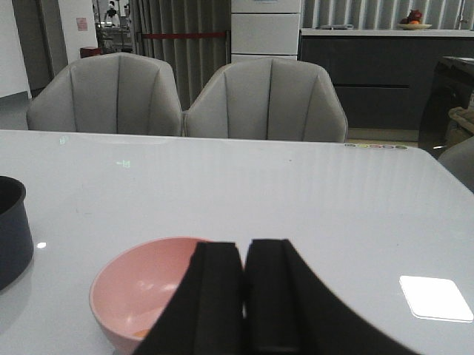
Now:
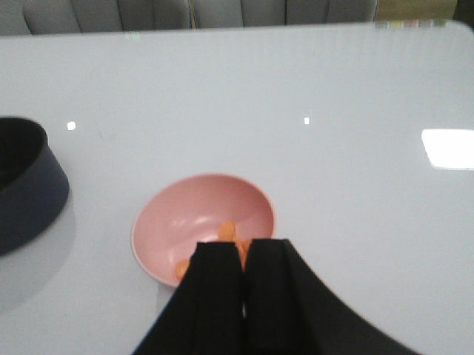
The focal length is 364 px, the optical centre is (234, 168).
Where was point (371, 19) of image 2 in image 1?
[342, 142]
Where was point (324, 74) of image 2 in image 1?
[300, 174]
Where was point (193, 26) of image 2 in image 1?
[183, 136]
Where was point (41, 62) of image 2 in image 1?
[33, 150]
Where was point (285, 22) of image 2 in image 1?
[266, 139]
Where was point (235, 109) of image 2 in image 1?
[215, 195]
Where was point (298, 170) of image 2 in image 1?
hidden
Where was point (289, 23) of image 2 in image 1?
[270, 139]
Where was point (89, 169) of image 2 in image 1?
[58, 239]
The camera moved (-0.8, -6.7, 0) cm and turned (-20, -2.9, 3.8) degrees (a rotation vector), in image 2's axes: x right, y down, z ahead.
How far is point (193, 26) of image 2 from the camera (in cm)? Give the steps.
In image 1: (183, 136)
Lens distortion: small
Without the rotation = (183, 136) rotated by (20, 2.9, -3.8) degrees = (191, 2)
Parallax in y = 2 - 26 = -24 px
Pixels from centre = 2 - 168 = -166 px
Depth = (focal length * move down - pixels from centre * move ahead) / parallax = (364 * (-6.7) - (-166) * 0) / (-24) = (-2438.8 - 0) / (-24) = -2438.8 / (-24) = 101.6 cm
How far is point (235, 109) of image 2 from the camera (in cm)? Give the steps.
In image 1: (215, 195)
Lens distortion: small
Without the rotation = (215, 195) rotated by (20, 2.9, -3.8) degrees = (231, 66)
Parallax in y = 66 - 109 = -43 px
Pixels from centre = 66 - 168 = -102 px
Depth = (focal length * move down - pixels from centre * move ahead) / parallax = (364 * (-6.7) - (-102) * 0) / (-43) = (-2438.8 - 0) / (-43) = -2438.8 / (-43) = 56.7 cm
